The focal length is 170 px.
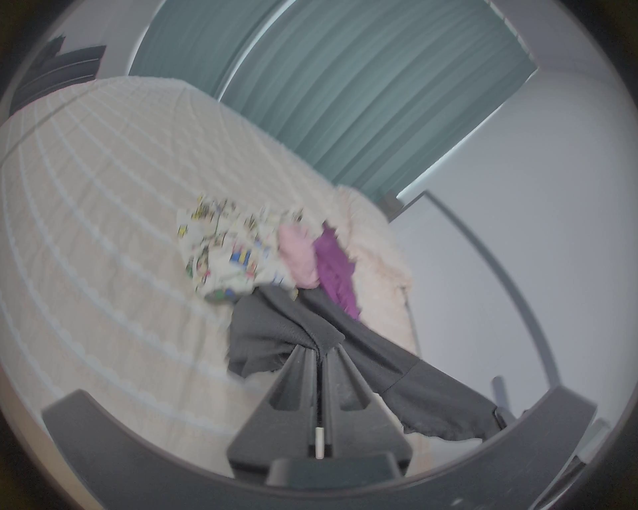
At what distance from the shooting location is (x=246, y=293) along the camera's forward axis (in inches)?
10.26

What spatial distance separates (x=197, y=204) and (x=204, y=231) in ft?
0.337

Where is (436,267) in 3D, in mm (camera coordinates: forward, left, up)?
(720, -558, -62)

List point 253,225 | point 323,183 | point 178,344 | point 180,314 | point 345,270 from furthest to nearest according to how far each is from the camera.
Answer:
point 323,183 → point 345,270 → point 253,225 → point 180,314 → point 178,344

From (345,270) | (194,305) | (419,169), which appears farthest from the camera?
(419,169)

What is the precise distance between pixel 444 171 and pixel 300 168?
1.087 m

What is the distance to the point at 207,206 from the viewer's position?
306 mm

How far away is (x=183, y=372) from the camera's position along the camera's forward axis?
17.0 centimetres

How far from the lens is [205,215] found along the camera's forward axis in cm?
30.3

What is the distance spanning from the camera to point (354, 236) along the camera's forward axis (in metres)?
0.700

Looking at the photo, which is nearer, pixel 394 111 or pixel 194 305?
pixel 194 305

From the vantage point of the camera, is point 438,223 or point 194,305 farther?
point 438,223

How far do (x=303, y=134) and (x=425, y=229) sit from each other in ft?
3.831

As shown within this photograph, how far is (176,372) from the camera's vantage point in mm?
163

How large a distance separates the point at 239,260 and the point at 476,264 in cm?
83.1

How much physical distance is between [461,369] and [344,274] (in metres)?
0.533

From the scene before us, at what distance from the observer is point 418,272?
795 millimetres

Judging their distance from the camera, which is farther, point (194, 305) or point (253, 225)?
point (253, 225)

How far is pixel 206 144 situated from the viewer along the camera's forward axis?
0.480m

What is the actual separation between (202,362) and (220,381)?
0.128ft

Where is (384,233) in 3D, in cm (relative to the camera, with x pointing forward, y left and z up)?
(89.6, -35.9, 11.7)

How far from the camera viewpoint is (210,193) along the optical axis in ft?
1.244

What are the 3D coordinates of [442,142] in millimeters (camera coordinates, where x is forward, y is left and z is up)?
(1104, -1050, 951)
